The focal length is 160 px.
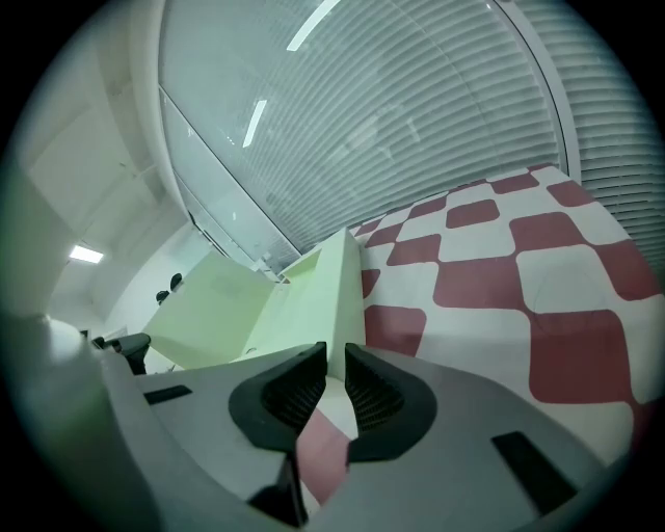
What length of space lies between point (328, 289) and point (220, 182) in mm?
1133

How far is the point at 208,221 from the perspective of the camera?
176.1 cm

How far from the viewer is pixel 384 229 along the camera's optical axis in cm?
35.7

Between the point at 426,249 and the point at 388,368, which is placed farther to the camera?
the point at 426,249

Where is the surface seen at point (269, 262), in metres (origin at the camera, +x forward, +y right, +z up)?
(1.114, -0.473, 0.014)

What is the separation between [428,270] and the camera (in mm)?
185

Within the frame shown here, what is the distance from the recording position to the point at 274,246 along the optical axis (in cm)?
108.4

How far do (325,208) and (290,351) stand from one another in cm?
55.5

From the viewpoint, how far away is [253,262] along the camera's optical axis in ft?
5.961

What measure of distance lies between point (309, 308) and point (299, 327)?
0.083 feet

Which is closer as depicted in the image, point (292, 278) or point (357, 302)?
point (357, 302)

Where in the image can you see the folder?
(302, 302)

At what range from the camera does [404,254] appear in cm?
24.2

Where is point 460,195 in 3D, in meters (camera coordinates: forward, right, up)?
(0.245, 0.250, 0.135)

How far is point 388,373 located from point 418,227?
27.6 centimetres

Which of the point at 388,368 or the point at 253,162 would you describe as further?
the point at 253,162

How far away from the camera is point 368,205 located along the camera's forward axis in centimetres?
47.6

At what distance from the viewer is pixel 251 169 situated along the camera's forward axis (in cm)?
61.6
